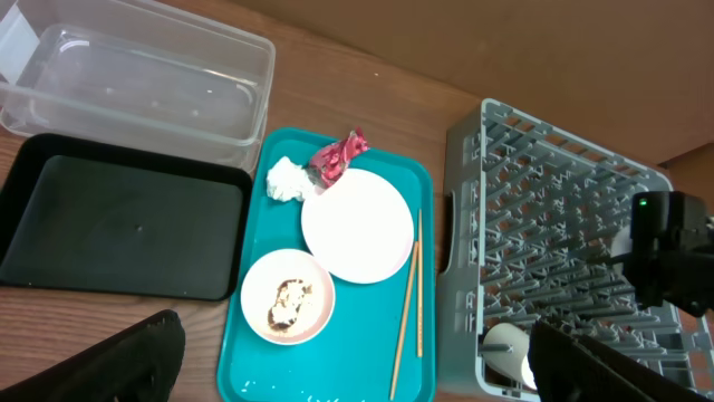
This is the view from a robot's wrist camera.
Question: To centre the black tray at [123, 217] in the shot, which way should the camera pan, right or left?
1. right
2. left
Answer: 2

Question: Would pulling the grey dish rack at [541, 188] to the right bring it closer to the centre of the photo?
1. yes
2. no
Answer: 2

